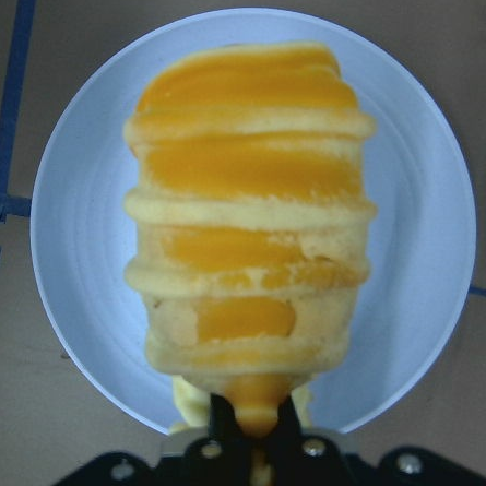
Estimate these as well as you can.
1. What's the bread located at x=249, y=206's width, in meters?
0.064 m
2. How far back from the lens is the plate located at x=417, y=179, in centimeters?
23.2 cm
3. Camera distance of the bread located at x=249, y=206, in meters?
0.129 m
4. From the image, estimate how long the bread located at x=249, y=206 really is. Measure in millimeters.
105 mm
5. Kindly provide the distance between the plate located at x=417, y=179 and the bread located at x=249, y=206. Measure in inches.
5.3 in
